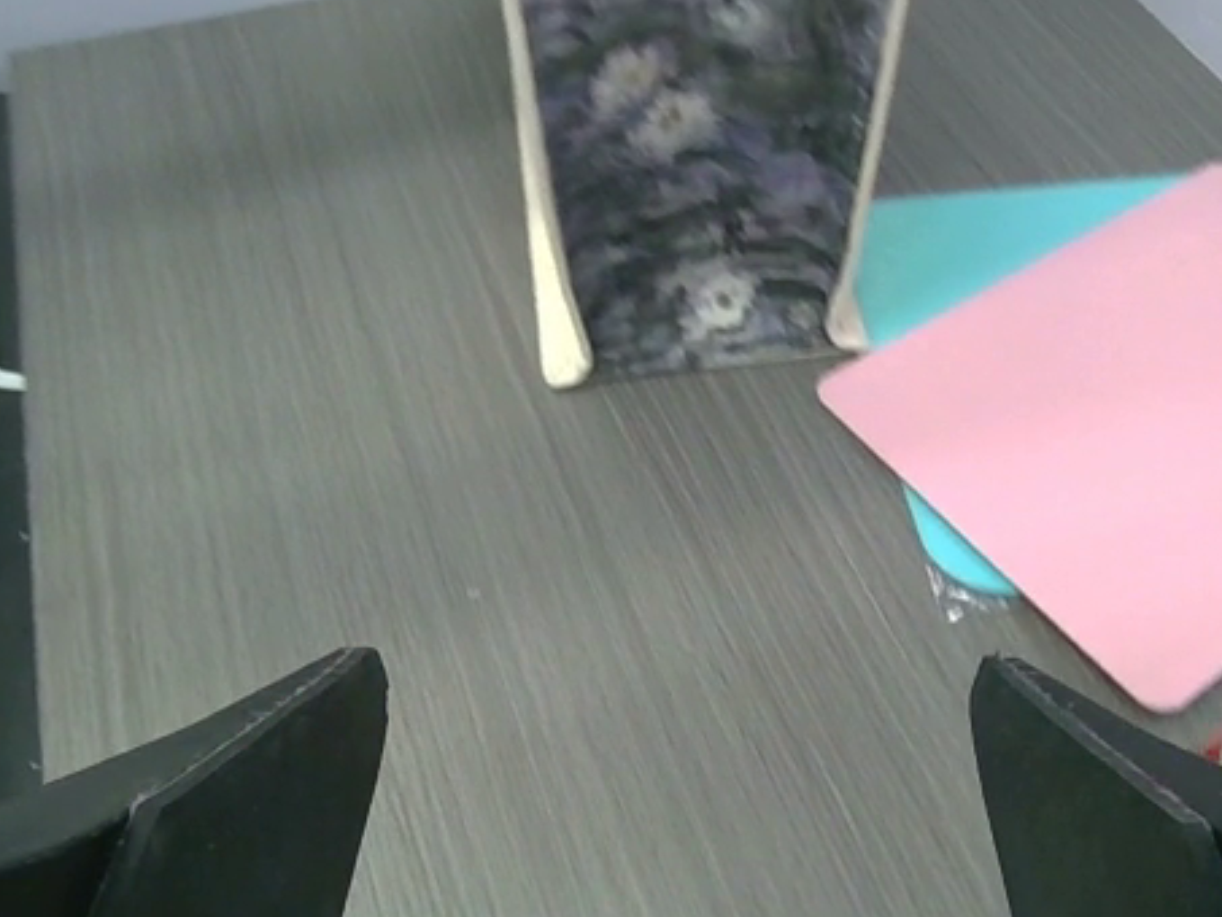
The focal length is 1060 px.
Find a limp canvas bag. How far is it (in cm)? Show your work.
Position in the image: (705, 55)
Edges: (521, 148), (880, 148)
Size in the image = 880 − 521 = 359 px
Real size ≈ 14.2 cm
Depth = focal length × real size ÷ size in the image = 1060 × 14.2 ÷ 359 = 41.9 cm
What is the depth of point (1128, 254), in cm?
55.9
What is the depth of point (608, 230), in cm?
45.9
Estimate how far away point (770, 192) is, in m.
0.46
